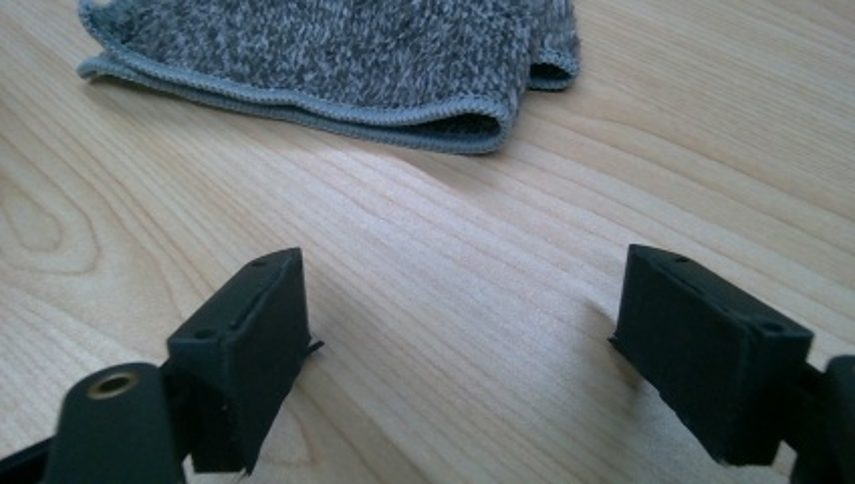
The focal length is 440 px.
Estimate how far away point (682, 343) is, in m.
0.071
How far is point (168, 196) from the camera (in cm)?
12.5
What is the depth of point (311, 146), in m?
0.135
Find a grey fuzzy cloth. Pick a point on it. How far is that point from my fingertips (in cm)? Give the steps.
Where the fingertips would meet: pixel (461, 267), depth ~ 11.2 cm
Grey fuzzy cloth: pixel (408, 73), depth ~ 13.3 cm
Forward = object depth - fingertip depth = 13.3 - 11.2 = 2.1 cm
Right of the fingertips ~ -1.4 cm
Down from the fingertips ~ -5.8 cm
Distance = sqrt(forward**2 + right**2 + down**2) = sqrt(2.1**2 + (-1.4)**2 + (-5.8)**2) = 6.3 cm
